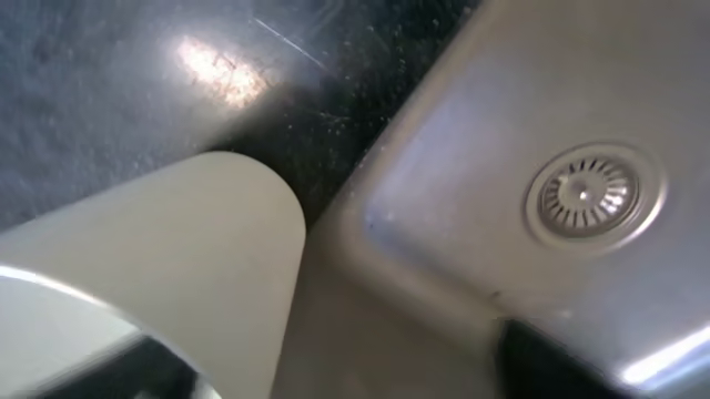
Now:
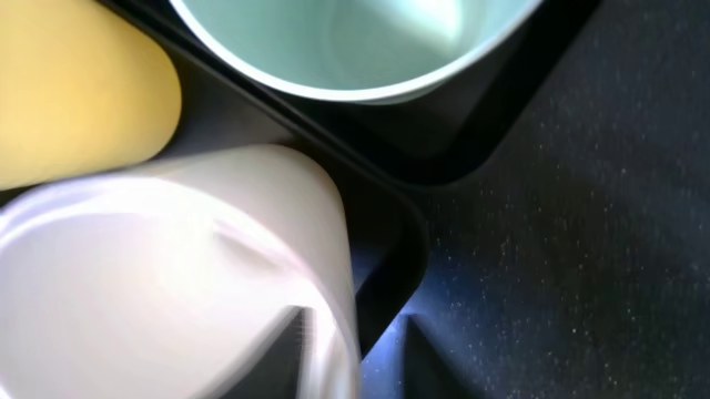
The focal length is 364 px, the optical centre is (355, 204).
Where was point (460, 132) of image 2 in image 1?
out of view
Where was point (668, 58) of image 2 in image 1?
out of view
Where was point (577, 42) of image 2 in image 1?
out of view
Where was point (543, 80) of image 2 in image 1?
out of view
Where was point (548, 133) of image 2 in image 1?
out of view
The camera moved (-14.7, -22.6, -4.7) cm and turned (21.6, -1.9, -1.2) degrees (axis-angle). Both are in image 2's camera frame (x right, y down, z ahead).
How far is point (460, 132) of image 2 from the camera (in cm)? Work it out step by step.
In image 1: out of view, so can't triangulate
Estimated depth ≈ 13.9 cm
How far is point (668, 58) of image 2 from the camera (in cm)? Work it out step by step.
In image 1: out of view, so can't triangulate
Estimated depth ≈ 12.3 cm
